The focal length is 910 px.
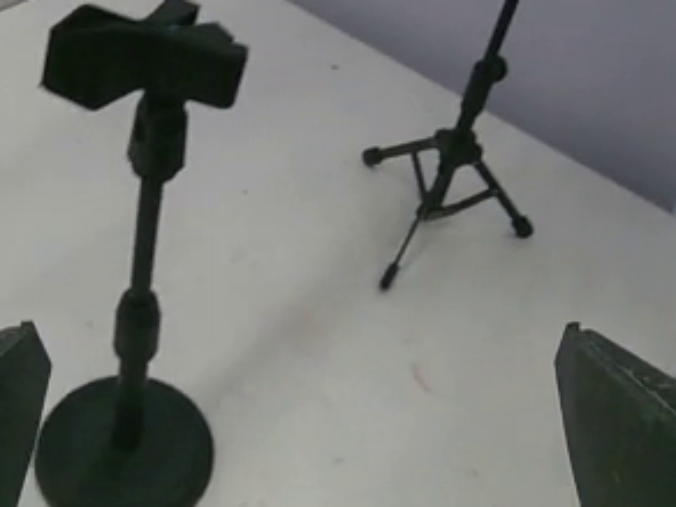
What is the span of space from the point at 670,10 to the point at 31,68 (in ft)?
1.930

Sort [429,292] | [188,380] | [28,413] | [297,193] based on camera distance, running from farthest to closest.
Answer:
[297,193] → [429,292] → [188,380] → [28,413]

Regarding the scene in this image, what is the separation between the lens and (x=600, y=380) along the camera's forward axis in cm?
12.7

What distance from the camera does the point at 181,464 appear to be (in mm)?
563

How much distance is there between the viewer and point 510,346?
70.8 cm

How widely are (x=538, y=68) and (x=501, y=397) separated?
0.399m

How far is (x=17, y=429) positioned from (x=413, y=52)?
35.48 inches

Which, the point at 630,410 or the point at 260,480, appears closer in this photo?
the point at 630,410

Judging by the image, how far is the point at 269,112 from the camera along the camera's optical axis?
2.804ft

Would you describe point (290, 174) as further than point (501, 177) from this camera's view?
No

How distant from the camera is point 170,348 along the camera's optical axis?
2.099 ft

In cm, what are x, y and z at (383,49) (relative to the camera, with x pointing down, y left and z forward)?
(-22.8, -5.0, 101.2)

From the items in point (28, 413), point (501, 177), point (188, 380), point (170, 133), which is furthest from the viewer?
point (501, 177)

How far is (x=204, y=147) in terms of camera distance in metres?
0.799

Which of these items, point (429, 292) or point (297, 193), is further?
point (297, 193)

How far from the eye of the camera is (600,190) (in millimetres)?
876

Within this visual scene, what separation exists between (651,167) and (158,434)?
58.6cm

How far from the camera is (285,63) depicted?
3.010ft

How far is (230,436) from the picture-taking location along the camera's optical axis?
1.967 feet

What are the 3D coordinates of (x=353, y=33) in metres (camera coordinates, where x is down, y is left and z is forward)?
(-0.249, -0.017, 1.024)

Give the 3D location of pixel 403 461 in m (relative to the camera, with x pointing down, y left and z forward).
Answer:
(0.140, -0.044, 0.613)

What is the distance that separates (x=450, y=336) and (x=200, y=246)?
207 millimetres

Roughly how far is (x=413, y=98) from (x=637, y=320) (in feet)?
1.048
